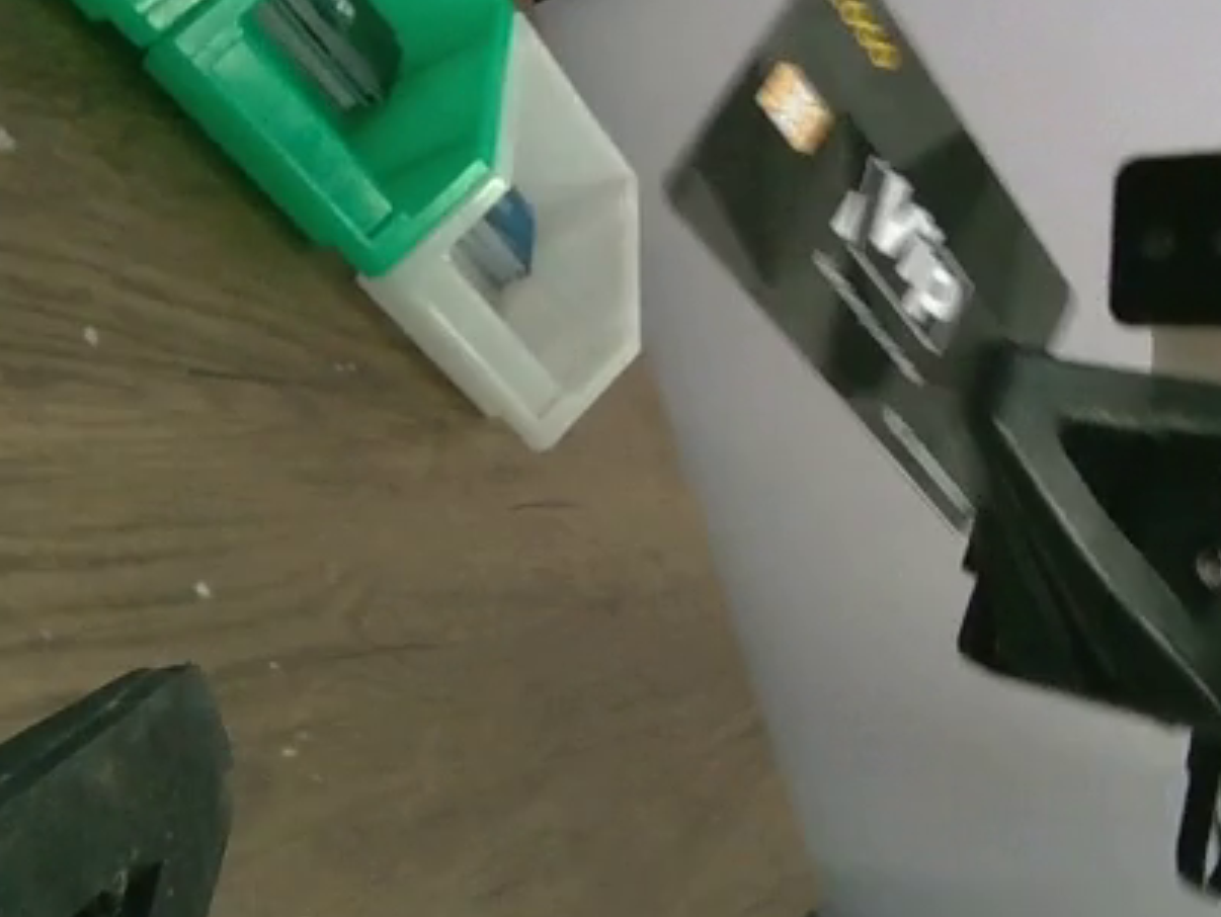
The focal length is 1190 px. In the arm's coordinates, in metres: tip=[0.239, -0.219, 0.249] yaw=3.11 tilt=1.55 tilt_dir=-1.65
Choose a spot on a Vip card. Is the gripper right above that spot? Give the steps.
Vip card: pixel (833, 180)
Spot straight below the gripper: left of the image
Gap right in the image ≈ -0.003 m
Gap up in the image ≈ 0.095 m
Image right, in the arm's axes = (cos(yaw), sin(yaw)) = (cos(3.11), sin(3.11)) = (-1.000, 0.032)
Image up, in the arm's axes = (-sin(yaw), cos(yaw)) = (-0.032, -1.000)
Move = gap right × image right + gap up × image up = -0.003 × (-1.000, 0.032) + 0.095 × (-0.032, -1.000) = (0.000, -0.095) m
Goal = tip + move = (0.239, -0.219) + (0.000, -0.095) = (0.239, -0.314) m
Length of the move = √(0.000² + (-0.095)²) = 0.095 m
Lined up (within 0.02 m)? 0.095 ≥ 0.02, so no
